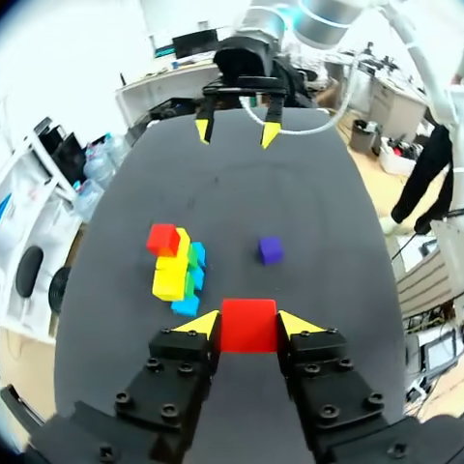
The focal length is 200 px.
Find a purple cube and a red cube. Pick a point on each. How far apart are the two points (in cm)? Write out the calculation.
Purple cube: at (270, 246), depth ≈ 30.9 cm
Red cube: at (162, 244), depth ≈ 22.1 cm
Difference across the image ≈ 13.2 cm
Depth difference = 30.9 − 22.1 = 8.8 cm
Total distance = √(difference across the image² + depth difference²) = √(13.2² + 8.8²) = 15.9 cm
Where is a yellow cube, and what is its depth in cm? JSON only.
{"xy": [168, 280], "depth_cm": 22.9}
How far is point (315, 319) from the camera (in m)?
0.273
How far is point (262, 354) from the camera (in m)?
0.253
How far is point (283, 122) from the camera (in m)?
0.568
